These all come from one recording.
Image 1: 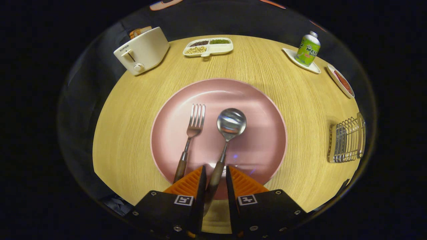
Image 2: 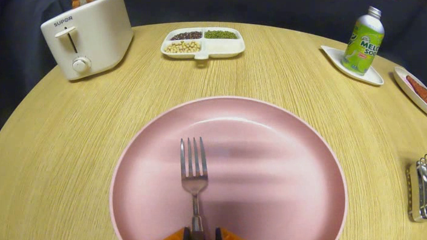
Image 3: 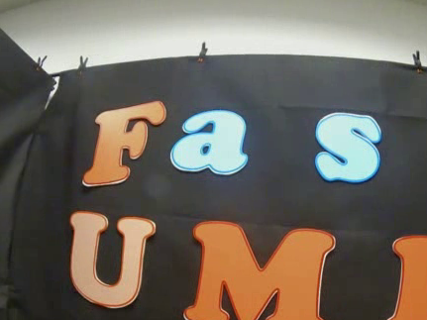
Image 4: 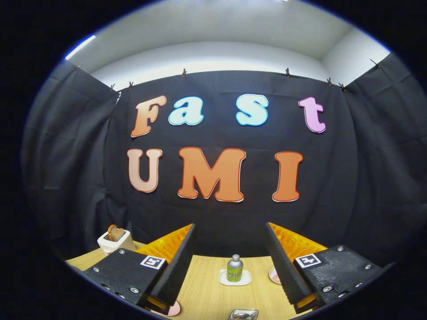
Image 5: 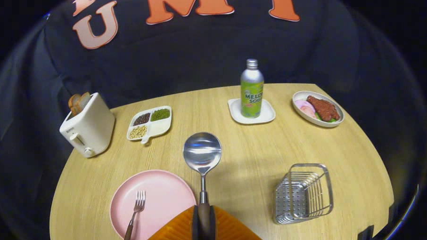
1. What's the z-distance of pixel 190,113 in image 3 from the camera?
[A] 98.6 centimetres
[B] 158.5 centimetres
[A]
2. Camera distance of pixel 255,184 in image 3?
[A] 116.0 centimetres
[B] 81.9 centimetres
[B]
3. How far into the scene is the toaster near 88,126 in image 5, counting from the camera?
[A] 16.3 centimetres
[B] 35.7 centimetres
[B]
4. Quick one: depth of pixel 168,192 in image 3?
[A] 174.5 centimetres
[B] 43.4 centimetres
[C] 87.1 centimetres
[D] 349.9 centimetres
[C]
